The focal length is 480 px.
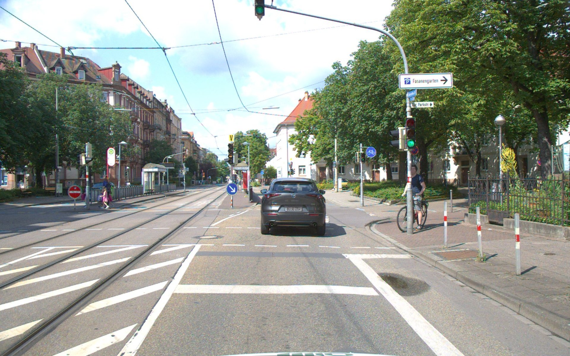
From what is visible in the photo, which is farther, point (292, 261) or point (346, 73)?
point (346, 73)

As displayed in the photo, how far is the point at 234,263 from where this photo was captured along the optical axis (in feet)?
28.2

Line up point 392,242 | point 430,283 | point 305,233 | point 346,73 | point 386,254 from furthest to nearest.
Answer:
point 346,73 → point 305,233 → point 392,242 → point 386,254 → point 430,283

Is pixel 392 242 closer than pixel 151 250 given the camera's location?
No

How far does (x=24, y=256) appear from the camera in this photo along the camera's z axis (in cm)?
968

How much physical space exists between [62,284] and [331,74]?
29.6 meters

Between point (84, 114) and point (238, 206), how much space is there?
35.0 meters

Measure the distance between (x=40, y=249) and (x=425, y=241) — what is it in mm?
8818

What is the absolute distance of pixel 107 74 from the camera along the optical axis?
252 ft

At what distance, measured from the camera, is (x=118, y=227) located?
1528cm

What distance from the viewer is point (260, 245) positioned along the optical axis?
1079cm

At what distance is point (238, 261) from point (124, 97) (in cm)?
7695

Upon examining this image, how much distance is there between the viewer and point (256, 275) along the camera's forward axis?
24.8 feet

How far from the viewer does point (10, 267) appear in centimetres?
846

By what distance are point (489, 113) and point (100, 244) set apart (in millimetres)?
37435

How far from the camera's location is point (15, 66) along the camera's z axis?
39538 millimetres

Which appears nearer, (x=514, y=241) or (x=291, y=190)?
(x=514, y=241)

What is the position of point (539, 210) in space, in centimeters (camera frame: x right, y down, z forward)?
(644, 88, 1235)

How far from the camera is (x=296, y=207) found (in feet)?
40.7

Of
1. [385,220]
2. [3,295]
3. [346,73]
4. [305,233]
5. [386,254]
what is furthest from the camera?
[346,73]

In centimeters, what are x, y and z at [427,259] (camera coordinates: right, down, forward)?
(268, 156, 932)

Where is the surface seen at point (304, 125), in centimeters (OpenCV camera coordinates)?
(225, -718, 7260)

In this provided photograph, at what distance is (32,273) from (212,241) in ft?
13.9
